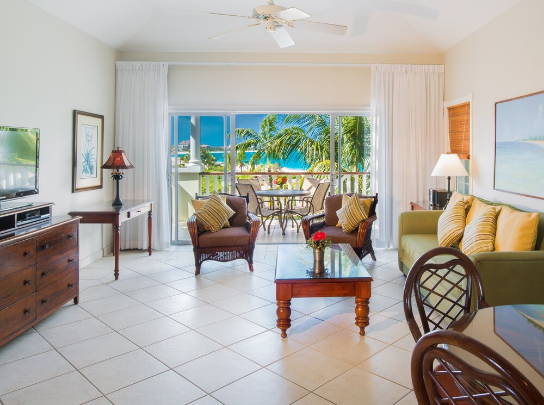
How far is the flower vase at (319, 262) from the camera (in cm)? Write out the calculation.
Edges: (318, 249), (319, 275)
Actual size ≈ 21.2 cm
Size in pixels = sqrt((319 - 318)^2 + (275 - 249)^2) = 26 px
Focal length ≈ 430 px
Distance from the camera = focal length * actual size / size in pixels = 430 * 21.2 / 26 = 350.6 cm
